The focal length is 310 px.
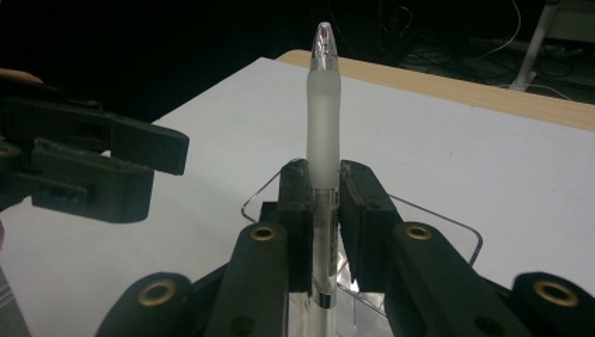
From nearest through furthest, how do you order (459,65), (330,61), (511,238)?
(330,61), (511,238), (459,65)

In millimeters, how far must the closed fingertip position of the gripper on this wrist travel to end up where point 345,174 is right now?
24

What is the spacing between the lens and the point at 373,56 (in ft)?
5.152

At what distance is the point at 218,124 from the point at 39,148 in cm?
35.9

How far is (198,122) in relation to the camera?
47.2 cm

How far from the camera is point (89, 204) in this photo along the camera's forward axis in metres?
0.111

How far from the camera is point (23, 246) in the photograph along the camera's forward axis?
0.337 m

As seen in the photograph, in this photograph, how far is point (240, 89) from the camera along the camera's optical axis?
0.530 metres

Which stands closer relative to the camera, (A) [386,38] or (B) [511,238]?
(B) [511,238]

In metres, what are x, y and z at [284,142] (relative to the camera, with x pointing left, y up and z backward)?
(0.016, 0.035, -0.405)

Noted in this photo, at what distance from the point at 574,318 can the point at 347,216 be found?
4.8 centimetres

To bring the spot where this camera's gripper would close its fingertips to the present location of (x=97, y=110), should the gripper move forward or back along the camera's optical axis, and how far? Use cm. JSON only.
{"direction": "forward", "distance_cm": 6.2}

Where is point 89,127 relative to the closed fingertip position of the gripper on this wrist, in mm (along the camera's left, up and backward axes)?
(117, 30, -45)

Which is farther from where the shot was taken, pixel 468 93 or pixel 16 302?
pixel 468 93

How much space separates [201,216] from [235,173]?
69 mm

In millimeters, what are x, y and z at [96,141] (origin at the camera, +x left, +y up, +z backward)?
(106, 15, -160)

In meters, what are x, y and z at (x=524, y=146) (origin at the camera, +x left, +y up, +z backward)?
(-0.252, 0.025, -0.334)

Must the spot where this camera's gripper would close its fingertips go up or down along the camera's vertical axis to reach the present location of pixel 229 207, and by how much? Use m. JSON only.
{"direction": "down", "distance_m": 0.034}

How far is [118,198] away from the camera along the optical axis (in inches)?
4.39

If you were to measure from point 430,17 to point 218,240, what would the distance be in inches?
70.57

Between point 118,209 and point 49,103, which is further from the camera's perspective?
point 49,103

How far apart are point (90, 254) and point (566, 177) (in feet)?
1.593

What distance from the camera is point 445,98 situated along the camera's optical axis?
45.3cm

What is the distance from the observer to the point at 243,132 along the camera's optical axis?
43.4 centimetres

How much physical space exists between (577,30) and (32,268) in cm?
179.9

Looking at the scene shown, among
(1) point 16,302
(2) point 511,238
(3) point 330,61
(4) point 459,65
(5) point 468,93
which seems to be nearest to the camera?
(3) point 330,61

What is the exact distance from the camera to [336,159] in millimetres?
88
